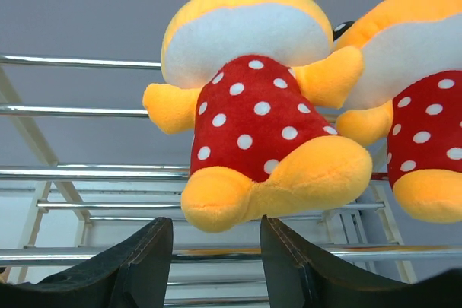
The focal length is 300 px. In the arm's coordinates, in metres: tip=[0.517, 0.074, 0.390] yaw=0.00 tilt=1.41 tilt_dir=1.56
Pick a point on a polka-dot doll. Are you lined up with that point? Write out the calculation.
Polka-dot doll: at (250, 66)
Going straight down, the gripper lands at: (211, 219)
Offset right in the image: about 0.019 m
Offset up in the image: about 0.082 m
Image right, in the arm's axes = (cos(yaw), sin(yaw)) = (cos(0.00), sin(0.00)) = (1.000, 0.000)
Image up, in the arm's axes = (-sin(yaw), cos(yaw)) = (0.000, 1.000)
Move = offset right * image right + offset up * image up = 0.019 * (1.000, 0.000) + 0.082 * (0.000, 1.000) = (0.019, 0.082) m
Target = tip + move = (0.517, 0.074) + (0.019, 0.082) = (0.536, 0.156) m
Length of the move = sqrt(0.019^2 + 0.082^2) = 0.084 m
Lined up (within 0.02 m)? 0.084 >= 0.02, so no
